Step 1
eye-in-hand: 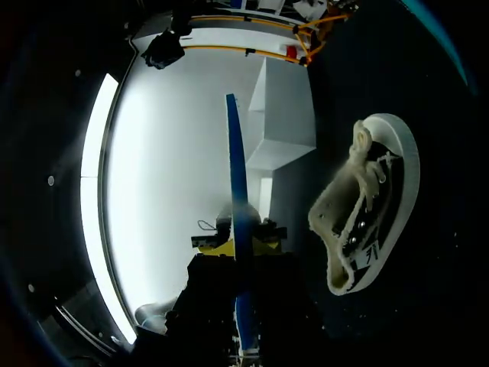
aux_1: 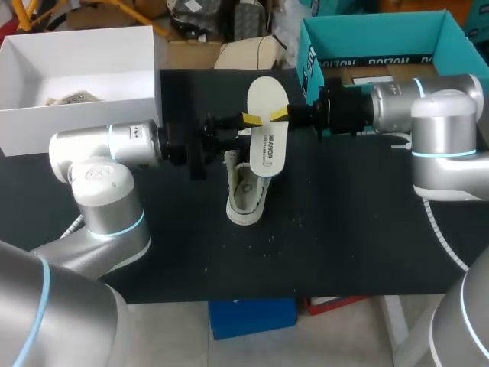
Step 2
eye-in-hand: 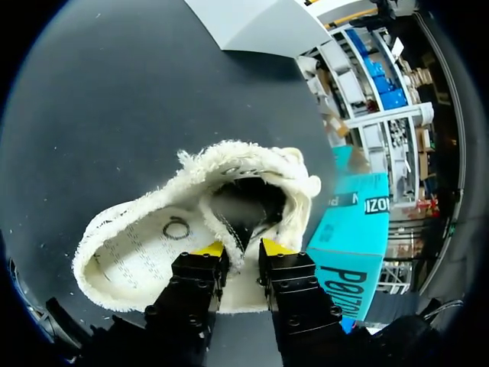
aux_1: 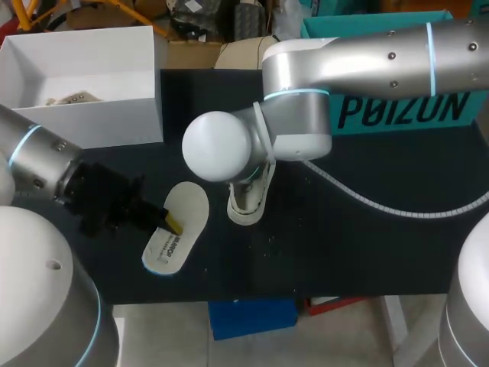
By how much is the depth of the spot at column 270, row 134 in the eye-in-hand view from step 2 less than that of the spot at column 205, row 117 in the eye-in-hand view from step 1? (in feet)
4.0 feet
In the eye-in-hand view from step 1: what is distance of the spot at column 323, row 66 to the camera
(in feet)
1.0 feet
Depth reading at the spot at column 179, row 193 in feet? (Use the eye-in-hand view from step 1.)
4.6 feet
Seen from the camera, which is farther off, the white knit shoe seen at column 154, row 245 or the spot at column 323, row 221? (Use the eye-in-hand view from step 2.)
the spot at column 323, row 221
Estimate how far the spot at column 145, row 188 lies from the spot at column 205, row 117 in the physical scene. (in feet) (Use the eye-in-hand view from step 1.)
3.0 feet
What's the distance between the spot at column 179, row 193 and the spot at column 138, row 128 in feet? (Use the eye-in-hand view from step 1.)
2.7 feet
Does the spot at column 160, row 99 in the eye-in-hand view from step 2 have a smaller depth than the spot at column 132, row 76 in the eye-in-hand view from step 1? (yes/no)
yes
